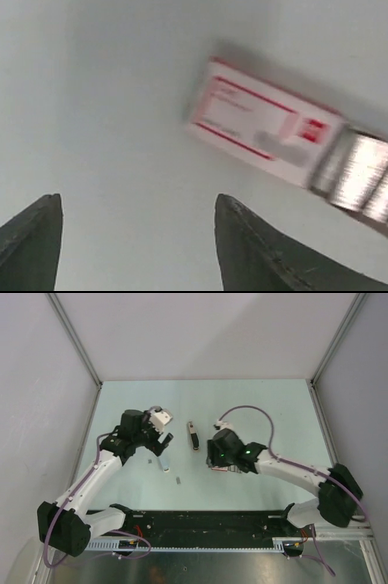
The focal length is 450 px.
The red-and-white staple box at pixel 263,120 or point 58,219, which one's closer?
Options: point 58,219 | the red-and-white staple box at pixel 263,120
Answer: point 58,219
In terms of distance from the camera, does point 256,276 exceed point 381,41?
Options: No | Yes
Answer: No
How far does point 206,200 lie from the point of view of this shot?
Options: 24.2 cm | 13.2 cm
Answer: 24.2 cm
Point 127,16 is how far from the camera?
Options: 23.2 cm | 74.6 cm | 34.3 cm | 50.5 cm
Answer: 23.2 cm
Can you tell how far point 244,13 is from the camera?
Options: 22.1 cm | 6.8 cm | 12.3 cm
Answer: 22.1 cm
